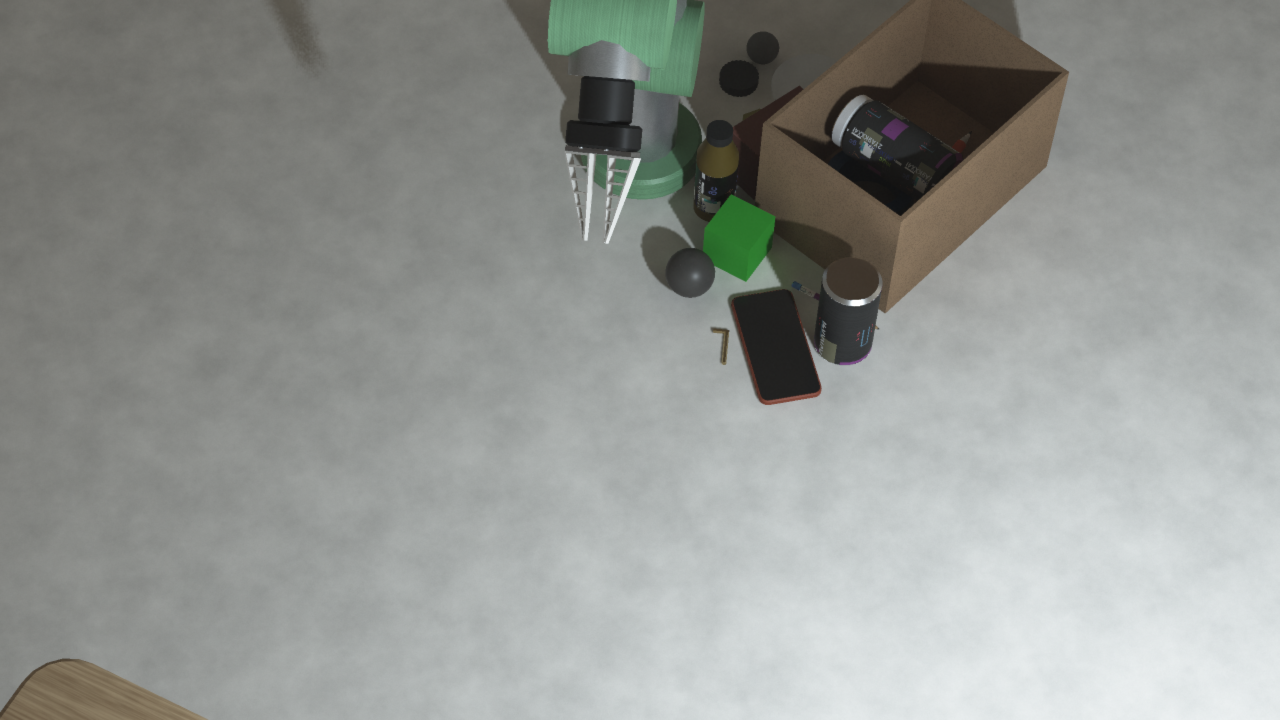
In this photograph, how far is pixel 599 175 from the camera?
3.135 metres

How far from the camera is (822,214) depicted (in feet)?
9.922

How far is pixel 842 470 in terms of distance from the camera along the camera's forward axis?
293.7cm

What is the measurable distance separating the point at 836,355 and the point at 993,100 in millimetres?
402

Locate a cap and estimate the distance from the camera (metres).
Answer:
(739, 78), 3.239 metres

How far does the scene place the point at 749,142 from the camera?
3094mm

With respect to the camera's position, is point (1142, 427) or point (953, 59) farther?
point (953, 59)

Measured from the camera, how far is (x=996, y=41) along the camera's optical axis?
310.2 cm

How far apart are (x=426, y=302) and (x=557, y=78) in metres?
0.367

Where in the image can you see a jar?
(893, 146)

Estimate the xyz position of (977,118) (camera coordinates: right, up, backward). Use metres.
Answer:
(0.405, 0.289, -3.220)

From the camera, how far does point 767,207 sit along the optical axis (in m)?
3.099

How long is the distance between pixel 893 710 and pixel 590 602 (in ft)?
1.105

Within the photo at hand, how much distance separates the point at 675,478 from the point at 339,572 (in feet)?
1.240

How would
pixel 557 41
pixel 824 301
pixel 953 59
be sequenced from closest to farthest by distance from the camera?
pixel 557 41, pixel 824 301, pixel 953 59

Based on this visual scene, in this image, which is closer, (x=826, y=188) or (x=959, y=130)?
(x=826, y=188)

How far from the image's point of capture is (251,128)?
3190 millimetres

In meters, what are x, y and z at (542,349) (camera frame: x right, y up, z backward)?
(-0.110, 0.012, -3.018)

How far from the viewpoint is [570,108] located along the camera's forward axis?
10.570ft
